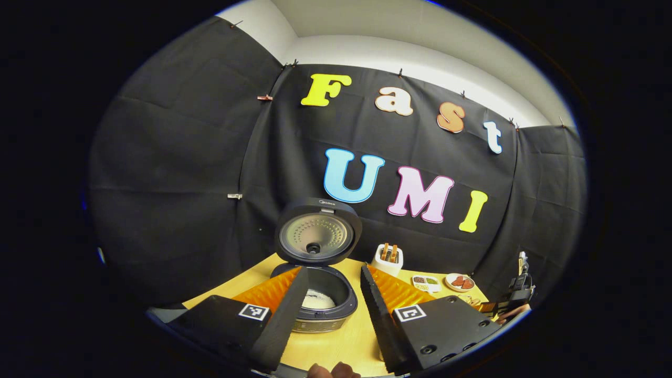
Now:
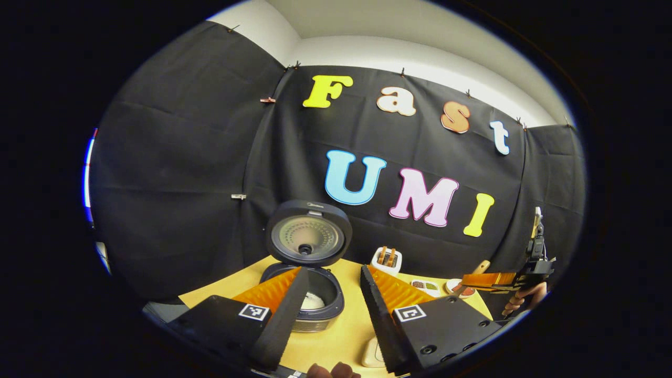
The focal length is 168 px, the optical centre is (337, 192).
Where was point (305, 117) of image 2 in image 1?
[303, 115]
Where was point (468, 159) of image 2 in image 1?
[462, 158]
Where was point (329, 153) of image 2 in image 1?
[328, 152]
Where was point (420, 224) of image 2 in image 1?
[417, 221]
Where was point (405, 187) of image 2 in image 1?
[402, 185]
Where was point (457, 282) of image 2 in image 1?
[455, 277]
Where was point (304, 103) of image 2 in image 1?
[302, 101]
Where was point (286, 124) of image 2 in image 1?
[284, 122]
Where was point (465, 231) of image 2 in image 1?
[460, 227]
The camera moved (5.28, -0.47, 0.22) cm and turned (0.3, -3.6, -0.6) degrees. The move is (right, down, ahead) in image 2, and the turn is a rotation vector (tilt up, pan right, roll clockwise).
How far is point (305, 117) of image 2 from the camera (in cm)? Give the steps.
In image 1: (303, 115)
Lens distortion: too large to triangulate
Depth by eye ≈ 95.7 cm
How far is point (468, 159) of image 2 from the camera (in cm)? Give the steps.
In image 1: (462, 158)
Lens distortion: too large to triangulate
Depth by eye ≈ 72.0 cm
